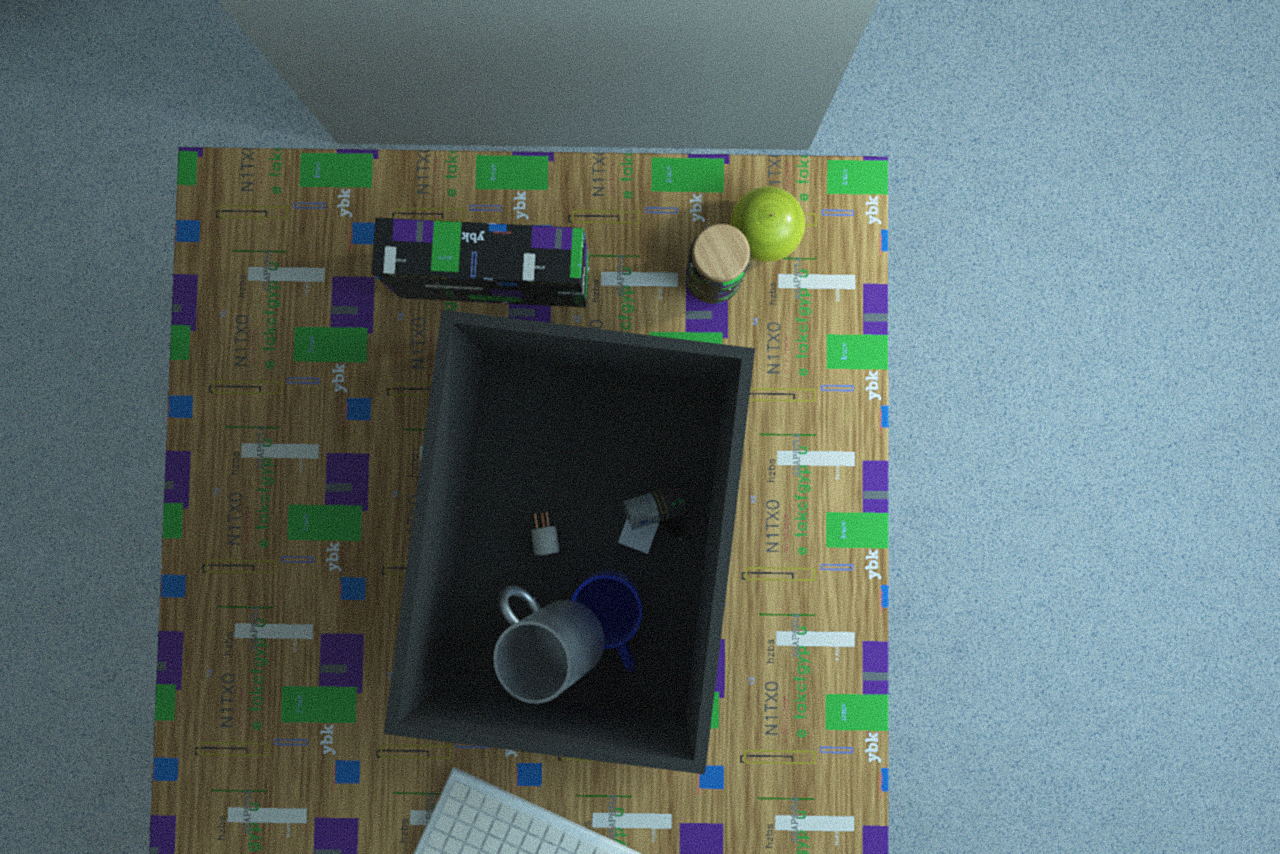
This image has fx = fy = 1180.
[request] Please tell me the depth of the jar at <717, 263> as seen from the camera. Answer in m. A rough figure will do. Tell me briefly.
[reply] The depth at the jar at <717, 263> is 1.2 m.
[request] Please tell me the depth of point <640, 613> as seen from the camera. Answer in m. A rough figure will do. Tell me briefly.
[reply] Looking through the camera, point <640, 613> is about 1.2 m away.
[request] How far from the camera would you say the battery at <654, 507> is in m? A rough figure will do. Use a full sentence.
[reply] The estimated depth of the battery at <654, 507> from the camera is 1.3 m.
